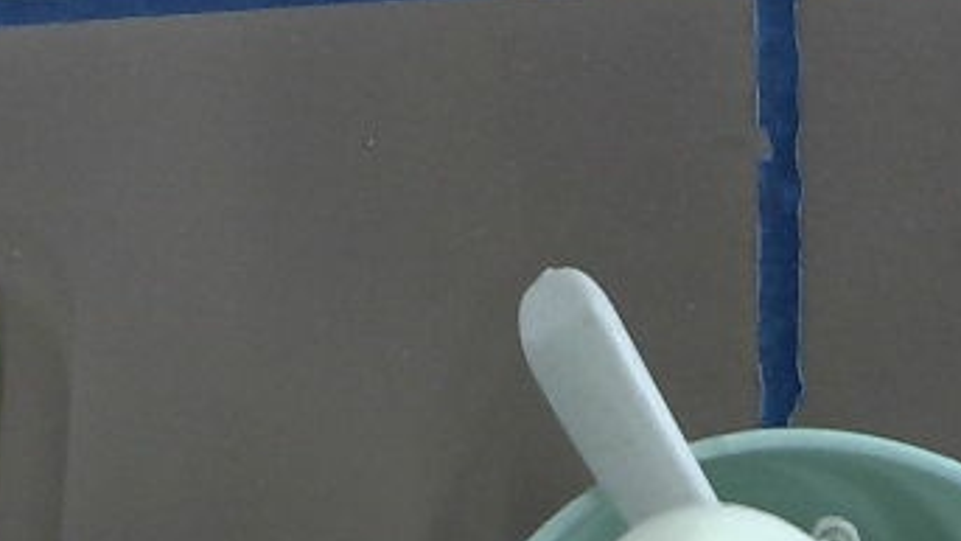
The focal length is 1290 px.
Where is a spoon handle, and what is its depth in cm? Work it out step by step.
Position in the image: (586, 365)
Edge pixels: (539, 279), (664, 508)
Apparent size = √((664 - 539)² + (508 - 279)²) = 261 px
Actual size ≈ 4.3 cm
Depth = focal length · actual size / apparent size = 1290 · 4.3 / 261 = 21.3 cm
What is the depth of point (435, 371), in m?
0.299
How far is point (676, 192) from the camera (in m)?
0.292
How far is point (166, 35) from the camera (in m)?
0.336
